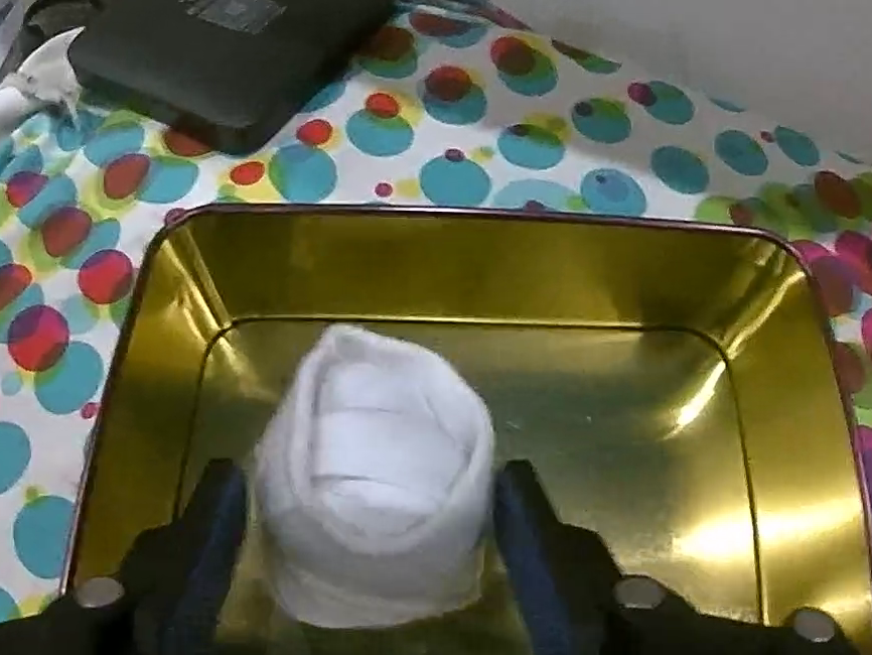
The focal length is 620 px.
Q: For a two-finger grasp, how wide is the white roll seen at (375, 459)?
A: Width-wise, the white roll seen at (375, 459) comes in at 44 mm.
